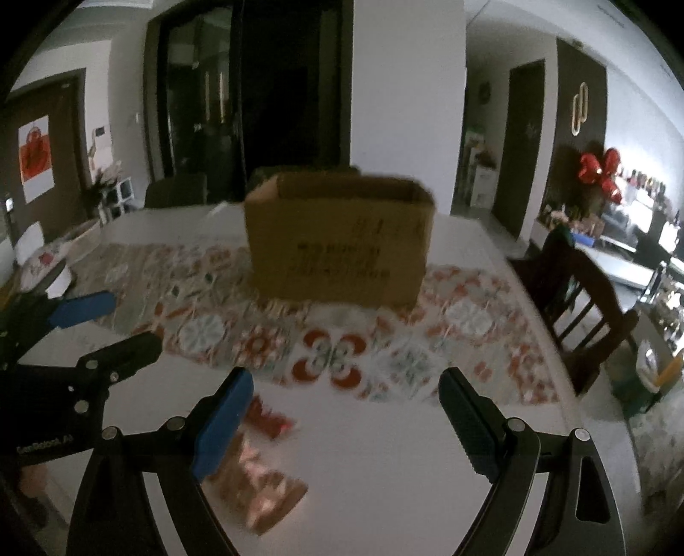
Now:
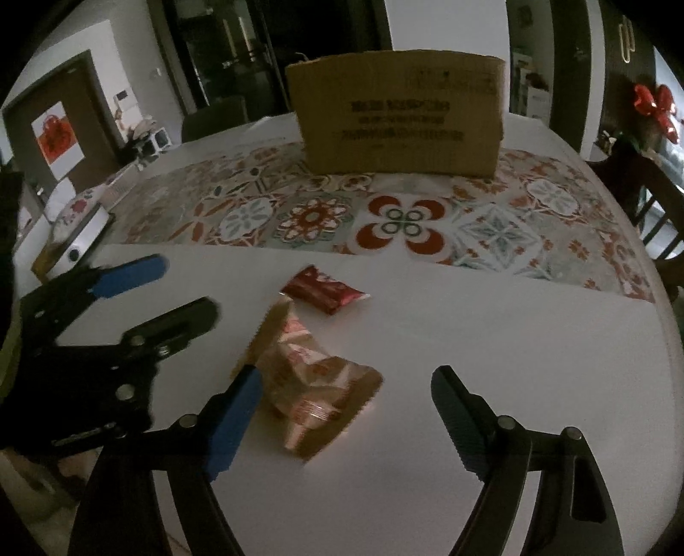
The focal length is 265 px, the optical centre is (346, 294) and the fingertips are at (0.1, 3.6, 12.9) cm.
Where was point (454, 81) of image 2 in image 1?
[386, 229]
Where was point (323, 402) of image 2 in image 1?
[270, 500]
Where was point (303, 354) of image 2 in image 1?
[255, 468]
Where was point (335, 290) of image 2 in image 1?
[275, 419]
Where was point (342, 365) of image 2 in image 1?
[281, 478]
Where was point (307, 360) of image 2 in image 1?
[258, 472]
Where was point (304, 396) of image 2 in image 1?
[257, 496]
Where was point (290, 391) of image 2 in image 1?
[248, 494]
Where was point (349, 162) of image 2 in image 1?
[290, 291]
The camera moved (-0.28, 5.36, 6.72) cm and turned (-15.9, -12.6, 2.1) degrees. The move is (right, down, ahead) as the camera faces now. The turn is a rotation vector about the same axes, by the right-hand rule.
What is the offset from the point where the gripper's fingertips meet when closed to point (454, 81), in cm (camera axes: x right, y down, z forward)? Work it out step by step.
Match in image 1: (386, 229)
Lens distortion: too large to triangulate
Depth by eye ~ 17.5 cm
Right of the camera ~ 10.3 cm
Down from the camera ~ -20.4 cm
From the fingertips = (right, down, depth) - fingertips = (10.3, -20.4, 17.5) - (0.1, 3.6, 12.9) = (10.2, -24.0, 4.6) cm
Would the fingertips close on that exact spot? no
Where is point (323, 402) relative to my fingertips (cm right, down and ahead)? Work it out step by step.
Match in image 1: (270, 500)
Lens distortion: too large to triangulate
Depth by eye ~ 12.0 cm
Right of the camera ~ -1.1 cm
Down from the camera ~ 5.2 cm
From the fingertips = (right, down, depth) - fingertips = (-1.1, 5.2, 12.0) - (0.1, 3.6, 12.9) = (-1.2, 1.6, -0.9) cm
Would the fingertips close on that exact spot? maybe
